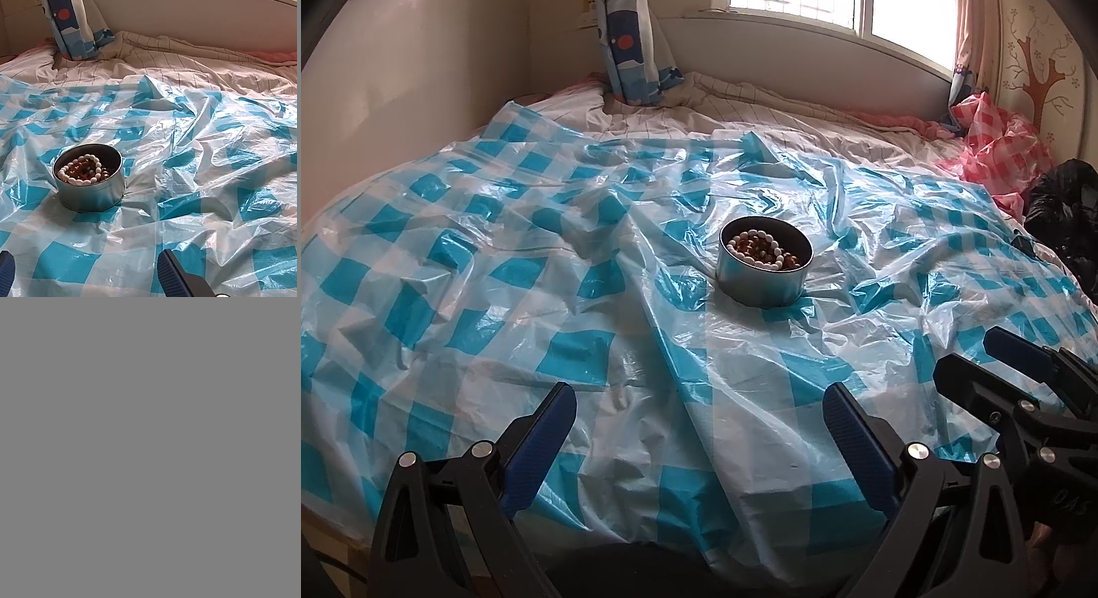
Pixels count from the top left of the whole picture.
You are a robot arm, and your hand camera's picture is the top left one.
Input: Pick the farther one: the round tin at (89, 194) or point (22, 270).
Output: the round tin at (89, 194)
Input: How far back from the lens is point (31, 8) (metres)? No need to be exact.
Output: 1.08 m
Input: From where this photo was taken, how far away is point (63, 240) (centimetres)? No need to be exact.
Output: 23 cm
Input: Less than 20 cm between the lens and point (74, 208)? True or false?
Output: false
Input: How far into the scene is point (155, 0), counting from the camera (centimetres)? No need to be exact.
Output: 105 cm
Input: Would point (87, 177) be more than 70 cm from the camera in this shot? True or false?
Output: false
